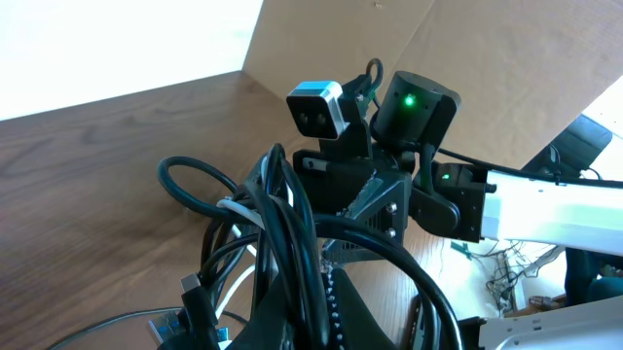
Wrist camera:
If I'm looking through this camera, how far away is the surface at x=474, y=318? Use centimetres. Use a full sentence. From the lens, the surface at x=474, y=318 is about 40.9 cm away.
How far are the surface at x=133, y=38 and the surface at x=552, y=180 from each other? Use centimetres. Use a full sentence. From the surface at x=133, y=38 to the surface at x=552, y=180 it is 70.3 cm.
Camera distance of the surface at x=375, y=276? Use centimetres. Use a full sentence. Seen from the camera, the surface at x=375, y=276 lies at a depth of 62.1 cm.
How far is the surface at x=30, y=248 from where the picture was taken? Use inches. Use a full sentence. The z-distance from the camera to the surface at x=30, y=248 is 15.2 in.
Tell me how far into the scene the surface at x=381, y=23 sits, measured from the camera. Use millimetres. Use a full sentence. In camera coordinates, the surface at x=381, y=23 has a depth of 776 mm.
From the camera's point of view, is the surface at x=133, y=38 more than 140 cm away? No.
